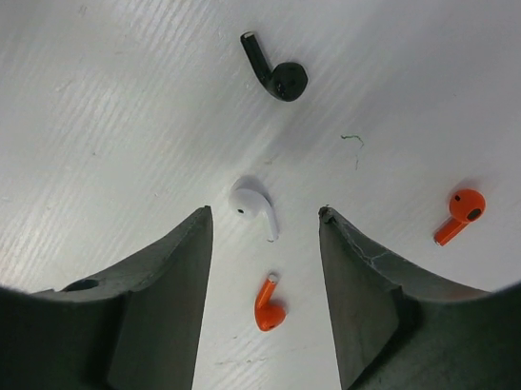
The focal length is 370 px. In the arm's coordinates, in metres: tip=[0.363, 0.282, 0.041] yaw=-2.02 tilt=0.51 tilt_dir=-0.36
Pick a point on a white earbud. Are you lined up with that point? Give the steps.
White earbud: at (246, 202)
Going straight down, the gripper lands at: (269, 184)
Error right in the picture ≈ -0.011 m
Error up in the picture ≈ -0.010 m
Picture right, in the arm's axes = (cos(yaw), sin(yaw)) = (cos(-2.02), sin(-2.02)) = (-0.434, -0.901)
Picture up, in the arm's axes = (-sin(yaw), cos(yaw)) = (0.901, -0.434)
Move = error right × picture right + error up × picture up = -0.011 × (-0.434, -0.901) + (-0.010) × (0.901, -0.434) = (-0.004, 0.014) m
Target = tip + move = (0.363, 0.282) + (-0.004, 0.014) = (0.359, 0.296) m
Length of the move = √((-0.004)² + 0.014²) = 0.015 m
Lined up (within 0.02 m)? 0.015 < 0.02, so yes
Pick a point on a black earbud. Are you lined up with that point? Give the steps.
Black earbud: at (286, 81)
Going straight down, the gripper lands at: (269, 184)
Error right in the picture ≈ 0.007 m
Error up in the picture ≈ 0.049 m
Picture right, in the arm's axes = (cos(yaw), sin(yaw)) = (cos(-2.02), sin(-2.02)) = (-0.434, -0.901)
Picture up, in the arm's axes = (-sin(yaw), cos(yaw)) = (0.901, -0.434)
Move = error right × picture right + error up × picture up = 0.007 × (-0.434, -0.901) + 0.049 × (0.901, -0.434) = (0.041, -0.028) m
Target = tip + move = (0.363, 0.282) + (0.041, -0.028) = (0.404, 0.254) m
Length of the move = √(0.041² + (-0.028)²) = 0.050 m
Lined up (within 0.02 m)? 0.050 ≥ 0.02, so no
